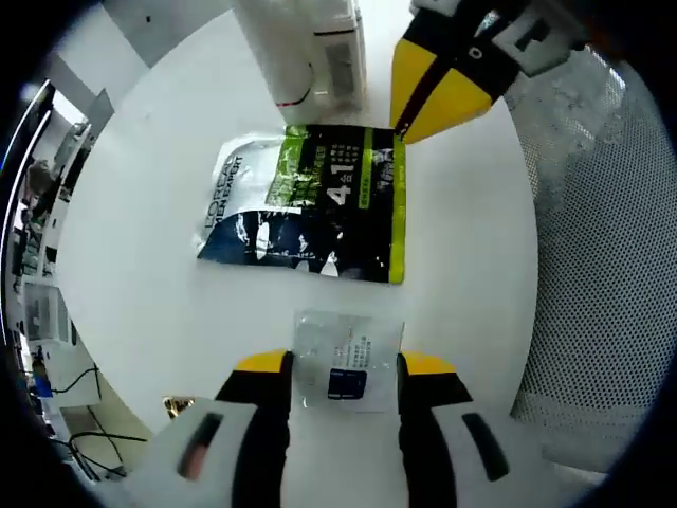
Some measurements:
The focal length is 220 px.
> Tell me which of the spot at pixel <454, 320> and the spot at pixel <212, 240> sits nearer to the lens.
The spot at pixel <454, 320>, I think.
> Camera distance of the spot at pixel <361, 177>?
Roughly 14.6 cm.
> From the spot at pixel <313, 187>, how far is the spot at pixel <420, 282>?
9.3 cm
